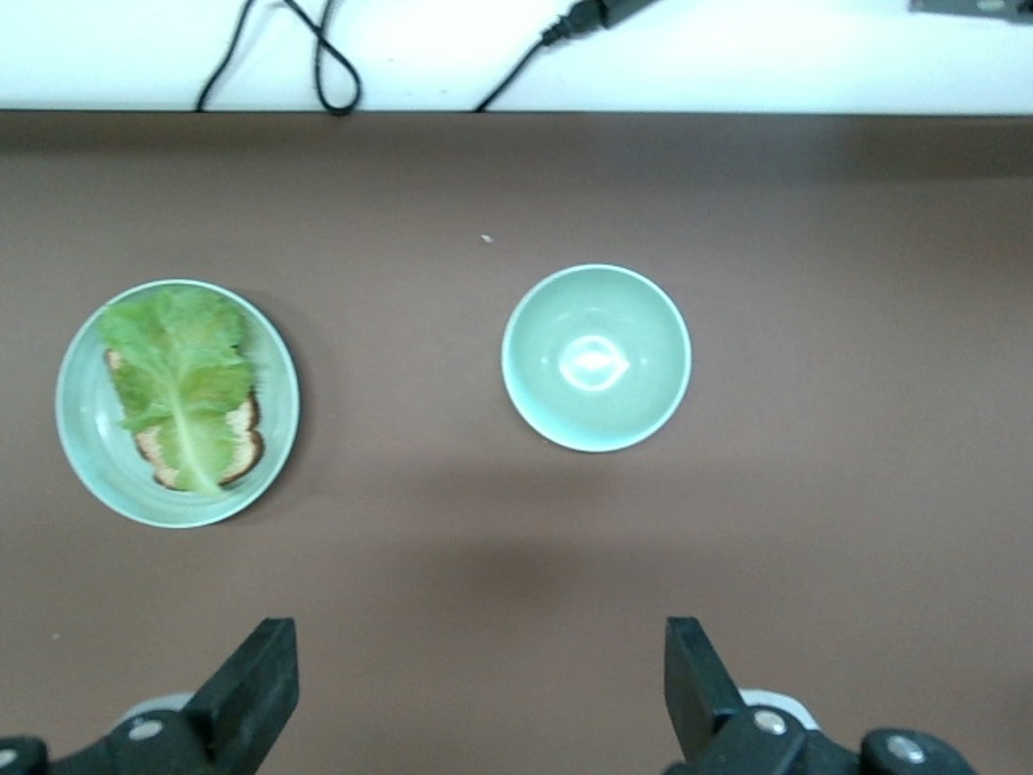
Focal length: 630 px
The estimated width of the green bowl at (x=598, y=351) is 13.5 cm.
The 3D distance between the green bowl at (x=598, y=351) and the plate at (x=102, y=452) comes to 41.2 cm.
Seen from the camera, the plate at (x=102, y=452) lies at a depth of 50.8 cm.
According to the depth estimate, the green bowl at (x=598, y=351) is 49.0 cm from the camera.
